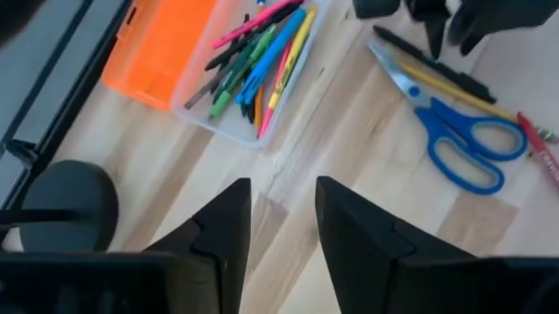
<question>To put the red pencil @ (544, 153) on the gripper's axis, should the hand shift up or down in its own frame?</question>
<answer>down</answer>
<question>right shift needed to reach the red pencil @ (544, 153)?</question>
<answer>yes</answer>
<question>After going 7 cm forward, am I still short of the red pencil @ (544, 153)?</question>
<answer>yes</answer>
